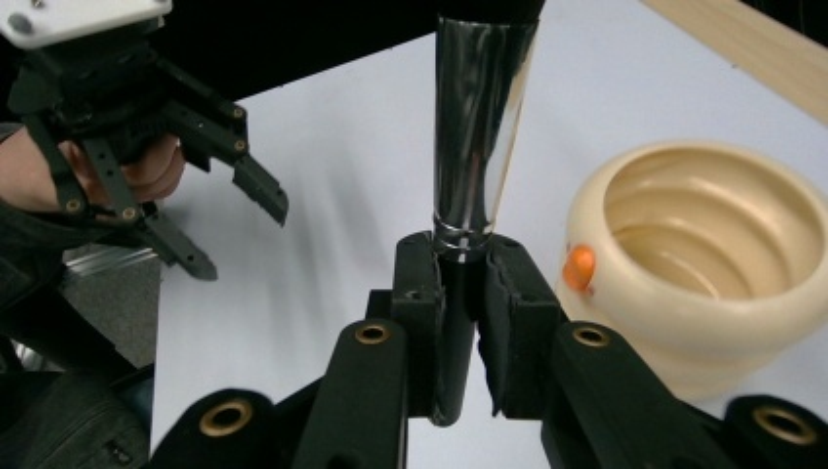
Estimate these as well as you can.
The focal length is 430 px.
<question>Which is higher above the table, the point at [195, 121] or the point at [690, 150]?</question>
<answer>The point at [195, 121].</answer>
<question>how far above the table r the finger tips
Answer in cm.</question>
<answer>15.7 cm.</answer>
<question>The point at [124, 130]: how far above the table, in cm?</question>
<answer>13.0 cm.</answer>
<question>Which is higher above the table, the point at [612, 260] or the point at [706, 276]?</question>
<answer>The point at [612, 260].</answer>
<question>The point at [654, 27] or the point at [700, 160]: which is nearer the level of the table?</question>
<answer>The point at [654, 27].</answer>
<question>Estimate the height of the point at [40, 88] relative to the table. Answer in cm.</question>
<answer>15.9 cm.</answer>
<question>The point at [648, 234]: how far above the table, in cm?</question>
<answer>4.0 cm.</answer>
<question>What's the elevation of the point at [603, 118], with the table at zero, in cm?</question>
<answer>0.0 cm.</answer>
